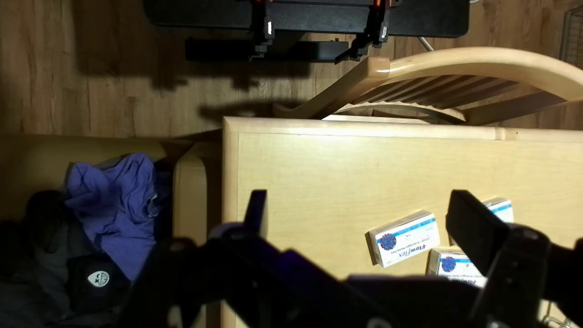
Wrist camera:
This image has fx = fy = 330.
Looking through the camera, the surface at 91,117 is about 115.8 cm away.
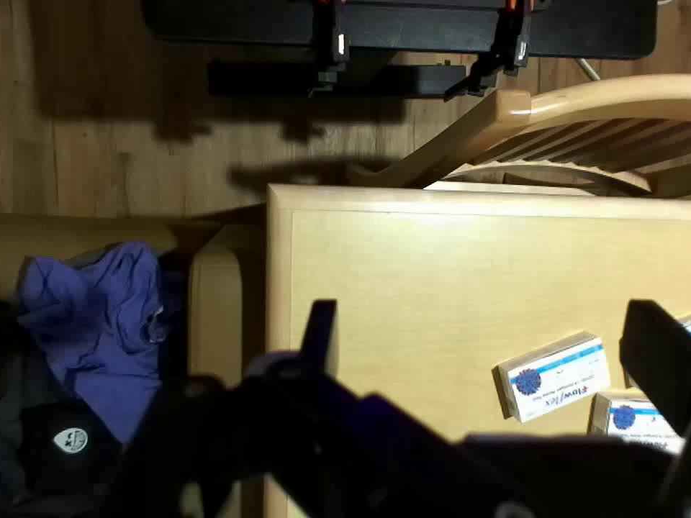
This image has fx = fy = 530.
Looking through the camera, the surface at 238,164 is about 124.9 cm away.
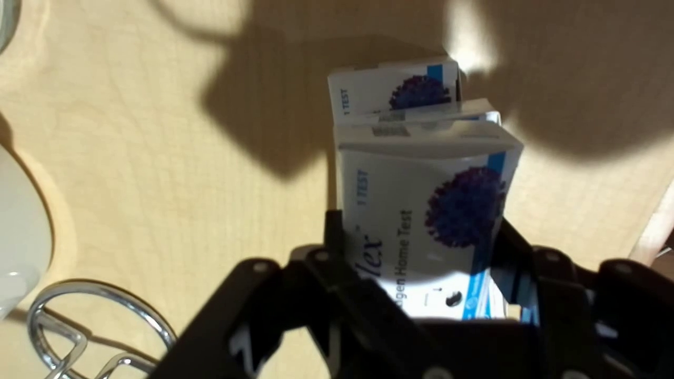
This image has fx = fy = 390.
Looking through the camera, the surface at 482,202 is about 13.3 cm away.
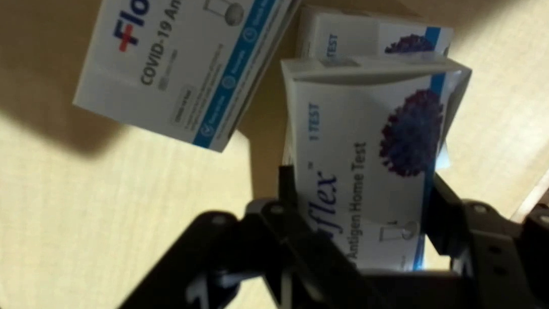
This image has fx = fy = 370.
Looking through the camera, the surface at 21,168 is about 19.3 cm away.
